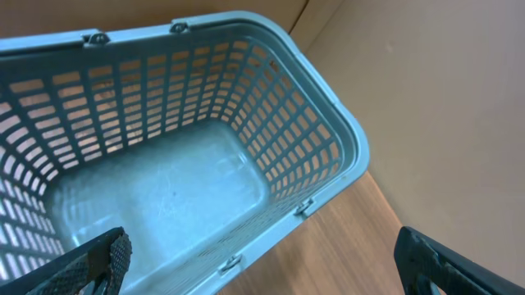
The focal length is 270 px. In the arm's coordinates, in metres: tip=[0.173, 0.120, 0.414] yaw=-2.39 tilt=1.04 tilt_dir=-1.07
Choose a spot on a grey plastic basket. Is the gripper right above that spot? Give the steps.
Grey plastic basket: at (201, 87)
Spot straight below the gripper: (161, 289)
Error right in the picture ≈ -0.002 m
Error up in the picture ≈ 0.317 m
Picture right, in the arm's axes = (cos(yaw), sin(yaw)) = (cos(-2.39), sin(-2.39)) = (-0.731, -0.683)
Picture up, in the arm's axes = (-sin(yaw), cos(yaw)) = (0.683, -0.731)
Move = error right × picture right + error up × picture up = -0.002 × (-0.731, -0.683) + 0.317 × (0.683, -0.731) = (0.218, -0.230) m
Target = tip + move = (0.173, 0.120) + (0.218, -0.230) = (0.391, -0.110) m
Length of the move = √(0.218² + (-0.230)²) = 0.317 m
Lined up (within 0.02 m)? 0.317 ≥ 0.02, so no
